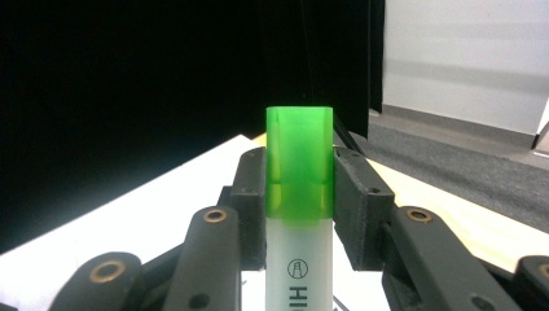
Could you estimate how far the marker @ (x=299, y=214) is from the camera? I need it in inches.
The depth is 3.7 in.
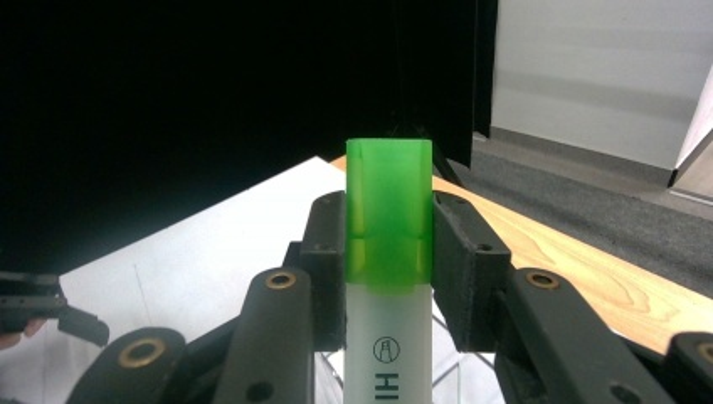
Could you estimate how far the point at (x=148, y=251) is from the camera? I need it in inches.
The depth is 18.3 in.
